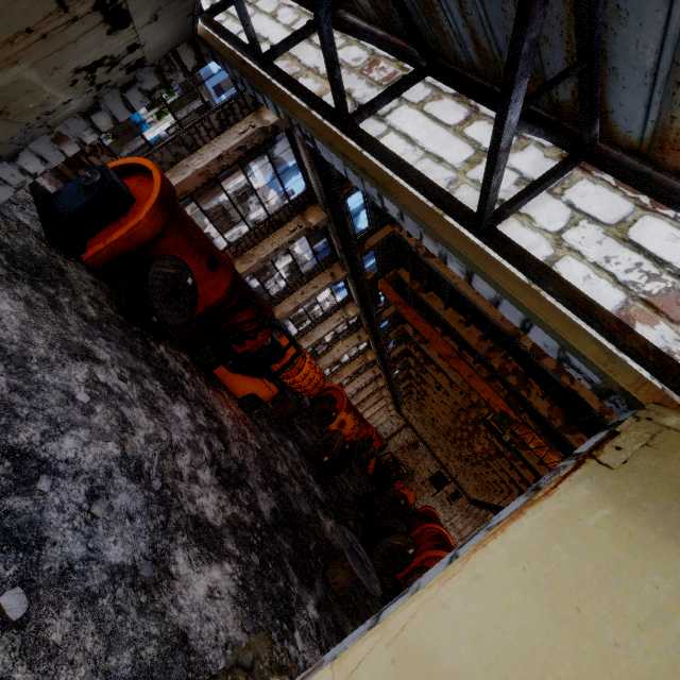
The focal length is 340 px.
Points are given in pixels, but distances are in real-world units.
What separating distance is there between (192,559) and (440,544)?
517 inches

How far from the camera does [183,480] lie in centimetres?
535

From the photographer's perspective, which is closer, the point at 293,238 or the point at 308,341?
the point at 293,238

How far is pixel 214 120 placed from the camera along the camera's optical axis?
10.5 metres

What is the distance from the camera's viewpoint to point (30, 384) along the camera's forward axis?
3.77 metres

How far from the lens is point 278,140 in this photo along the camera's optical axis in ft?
43.1

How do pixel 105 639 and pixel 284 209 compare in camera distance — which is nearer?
pixel 105 639

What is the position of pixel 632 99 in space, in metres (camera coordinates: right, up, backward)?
(1.35, 1.11, -1.57)

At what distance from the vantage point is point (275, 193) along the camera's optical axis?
42.2m

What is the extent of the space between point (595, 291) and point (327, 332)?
20942mm

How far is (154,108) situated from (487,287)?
189 ft

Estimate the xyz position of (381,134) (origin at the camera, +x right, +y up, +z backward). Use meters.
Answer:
(0.33, 1.60, -2.65)

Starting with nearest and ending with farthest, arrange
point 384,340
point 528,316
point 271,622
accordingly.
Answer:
point 528,316 < point 271,622 < point 384,340

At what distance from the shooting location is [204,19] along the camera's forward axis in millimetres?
3883

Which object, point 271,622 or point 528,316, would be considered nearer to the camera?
point 528,316

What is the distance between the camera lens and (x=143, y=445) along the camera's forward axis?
15.7 feet

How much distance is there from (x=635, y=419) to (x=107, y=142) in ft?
100

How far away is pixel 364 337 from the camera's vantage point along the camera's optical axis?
2669 cm

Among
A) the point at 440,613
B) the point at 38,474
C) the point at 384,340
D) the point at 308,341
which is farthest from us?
the point at 384,340

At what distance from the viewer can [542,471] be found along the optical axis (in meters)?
24.6

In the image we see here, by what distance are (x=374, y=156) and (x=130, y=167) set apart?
7724mm

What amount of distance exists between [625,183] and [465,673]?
2582 mm

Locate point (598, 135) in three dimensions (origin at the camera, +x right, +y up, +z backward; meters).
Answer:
(1.54, 1.21, -2.02)
